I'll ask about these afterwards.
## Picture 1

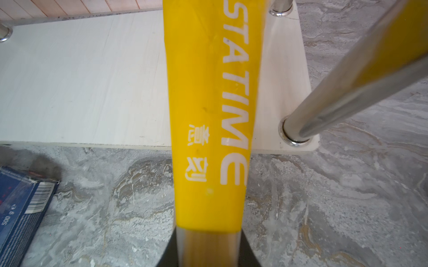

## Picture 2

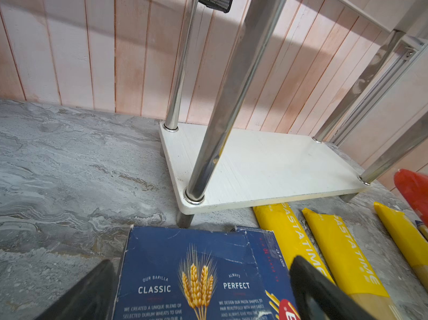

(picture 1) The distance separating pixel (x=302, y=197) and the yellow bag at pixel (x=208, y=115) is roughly 189 millimetres.
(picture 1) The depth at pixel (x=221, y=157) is 69 millimetres.
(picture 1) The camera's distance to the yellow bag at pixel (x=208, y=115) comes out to 70 millimetres.
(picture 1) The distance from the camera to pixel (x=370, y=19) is 250 millimetres.
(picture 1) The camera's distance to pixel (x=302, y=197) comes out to 188 millimetres.
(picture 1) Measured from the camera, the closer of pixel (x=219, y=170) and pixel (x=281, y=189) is pixel (x=219, y=170).
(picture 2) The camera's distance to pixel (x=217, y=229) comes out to 289 millimetres.
